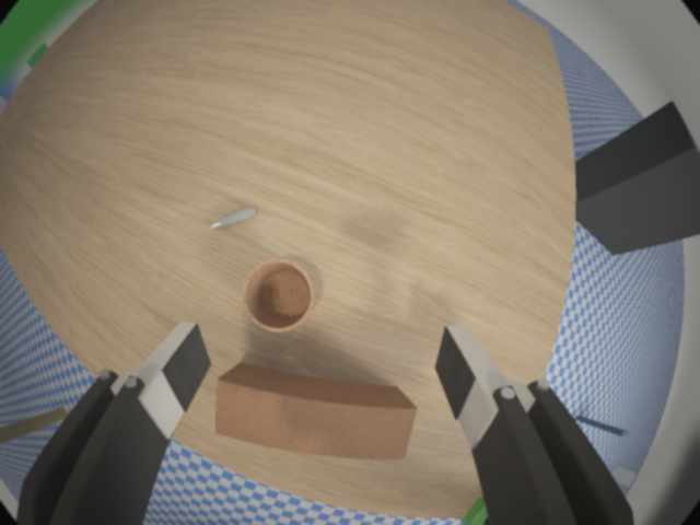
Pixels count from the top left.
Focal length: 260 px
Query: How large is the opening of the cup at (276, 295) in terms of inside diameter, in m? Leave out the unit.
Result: 0.047
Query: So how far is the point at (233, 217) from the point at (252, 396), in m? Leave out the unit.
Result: 0.146
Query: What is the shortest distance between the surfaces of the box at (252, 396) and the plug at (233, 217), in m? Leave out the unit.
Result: 0.118
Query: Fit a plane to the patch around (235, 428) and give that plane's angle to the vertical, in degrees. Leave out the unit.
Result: 90
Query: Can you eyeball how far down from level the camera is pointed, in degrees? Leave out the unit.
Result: 80
